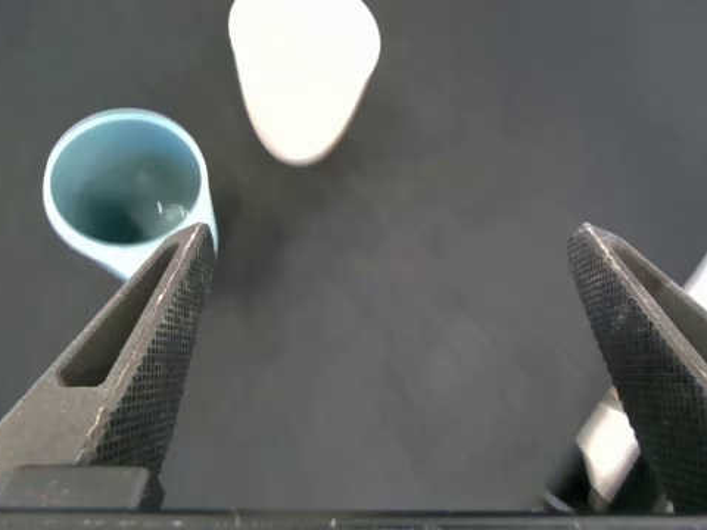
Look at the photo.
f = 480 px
Comparing the spot at pixel (109,177) and the spot at pixel (67,74), the smaller distance from the camera belongs to the spot at pixel (109,177).
The z-distance from the camera to the spot at pixel (473,64) is 15in.
Comparing the spot at pixel (536,471) with the spot at pixel (494,117), the object at greater depth is the spot at pixel (494,117).
In this image, the depth of the spot at pixel (67,286) is roughly 11in.
From where the picture was taken, the spot at pixel (348,336) is about 12in away.
